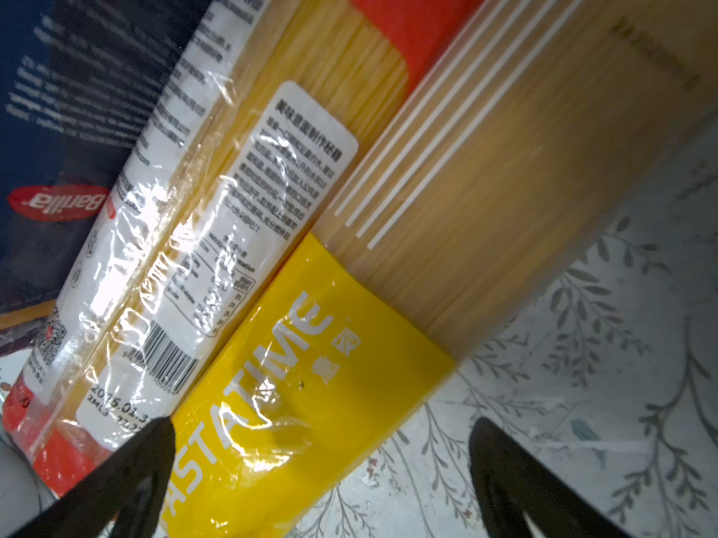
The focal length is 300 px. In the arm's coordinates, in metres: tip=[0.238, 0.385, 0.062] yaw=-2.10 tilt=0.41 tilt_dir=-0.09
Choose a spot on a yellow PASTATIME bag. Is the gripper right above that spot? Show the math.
Yellow PASTATIME bag: at (326, 368)
Going straight down, the gripper lands at: (328, 394)
Offset right in the image: about -0.001 m
Offset up in the image: about 0.010 m
Image right, in the arm's axes = (cos(yaw), sin(yaw)) = (cos(-2.10), sin(-2.10)) = (-0.505, -0.863)
Image up, in the arm's axes = (-sin(yaw), cos(yaw)) = (0.863, -0.505)
Move = offset right * image right + offset up * image up = -0.001 * (-0.505, -0.863) + 0.010 * (0.863, -0.505) = (0.009, -0.004) m
Target = tip + move = (0.238, 0.385) + (0.009, -0.004) = (0.247, 0.381) m
Length of the move = sqrt(0.009^2 + (-0.004)^2) = 0.010 m
Lined up (within 0.02 m)? 0.010 < 0.02, so yes
